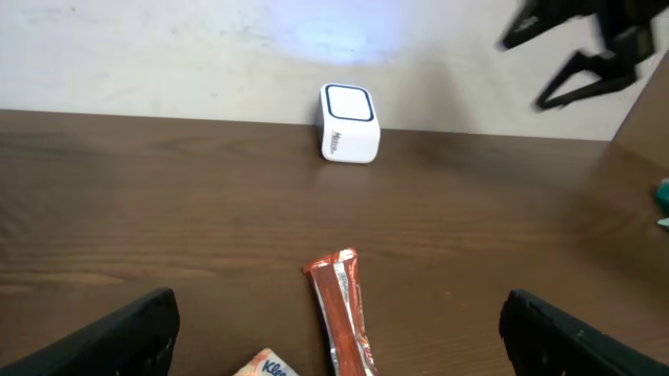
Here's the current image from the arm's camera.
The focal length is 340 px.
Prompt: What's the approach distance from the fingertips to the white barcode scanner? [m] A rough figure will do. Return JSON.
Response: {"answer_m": 0.42}

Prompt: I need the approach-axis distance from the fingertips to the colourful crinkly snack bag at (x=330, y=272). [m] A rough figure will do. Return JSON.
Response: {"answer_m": 0.17}

